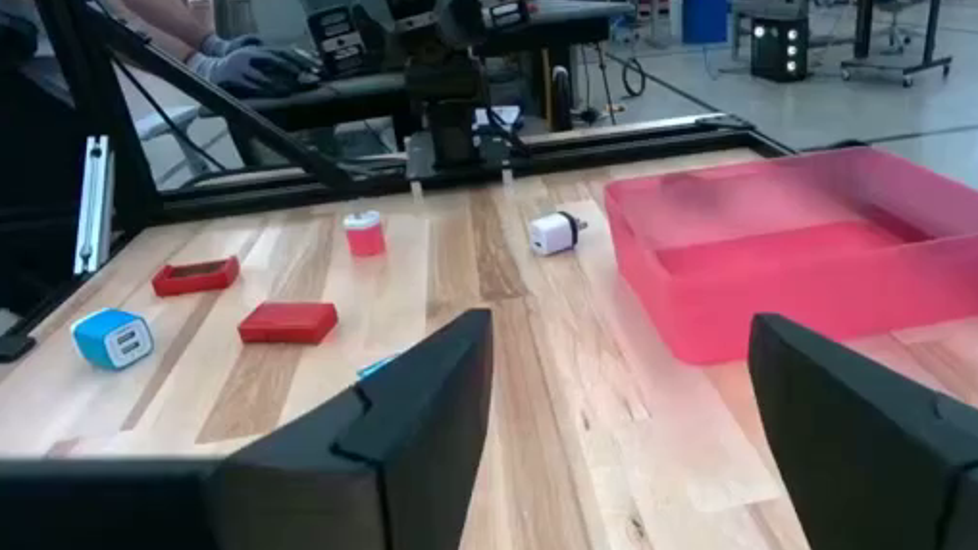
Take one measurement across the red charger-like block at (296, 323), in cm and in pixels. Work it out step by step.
Physical span ≈ 6.8 cm
Endpoints: (241, 323), (335, 323)
Apparent span = 335 − 241 = 94 px
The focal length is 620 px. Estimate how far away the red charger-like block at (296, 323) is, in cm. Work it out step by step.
Distance from the camera = focal length × physical span ÷ apparent span = 620 × 6.8 ÷ 94 = 44.9 cm
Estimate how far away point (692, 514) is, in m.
0.298
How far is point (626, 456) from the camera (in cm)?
33.4
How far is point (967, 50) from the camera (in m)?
5.000
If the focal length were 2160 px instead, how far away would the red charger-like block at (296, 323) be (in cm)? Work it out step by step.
Distance from the camera = focal length × physical span ÷ apparent span = 2160 × 6.8 ÷ 94 = 156.3 cm
